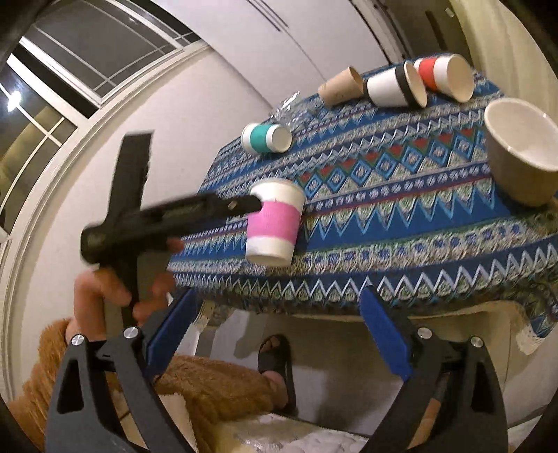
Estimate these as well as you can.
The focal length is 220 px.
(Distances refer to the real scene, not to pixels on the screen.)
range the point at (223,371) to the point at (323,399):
0.320 m
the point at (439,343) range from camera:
0.057 m
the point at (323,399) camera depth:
0.469 m
